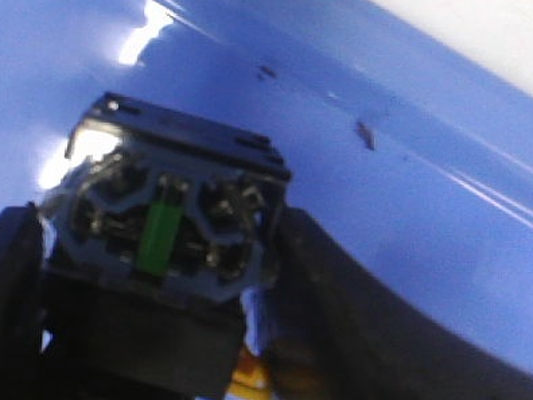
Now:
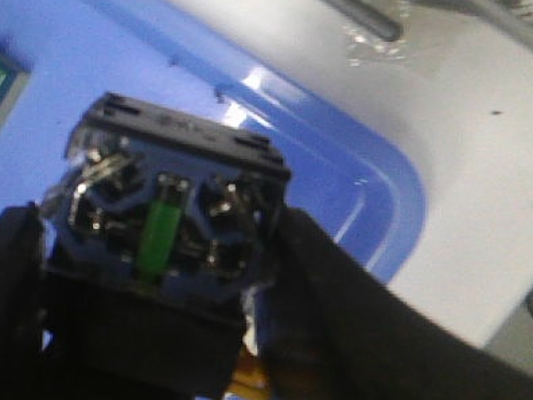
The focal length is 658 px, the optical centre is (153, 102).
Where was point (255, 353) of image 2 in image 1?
on the gripper
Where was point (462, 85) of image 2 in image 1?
out of view
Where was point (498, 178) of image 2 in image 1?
out of view
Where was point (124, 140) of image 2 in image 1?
moved
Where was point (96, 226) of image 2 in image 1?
moved
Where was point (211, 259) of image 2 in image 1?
moved
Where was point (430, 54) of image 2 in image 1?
out of view
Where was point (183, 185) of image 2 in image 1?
moved
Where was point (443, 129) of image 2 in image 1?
out of view
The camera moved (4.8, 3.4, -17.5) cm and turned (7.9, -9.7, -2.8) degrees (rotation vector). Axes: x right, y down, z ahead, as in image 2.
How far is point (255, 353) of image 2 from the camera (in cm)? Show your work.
In image 1: it moves with the camera, so can't triangulate
Depth by eye ≈ 11.8 cm
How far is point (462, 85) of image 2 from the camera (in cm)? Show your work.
In image 1: out of view, so can't triangulate
Depth by eye ≈ 31.3 cm
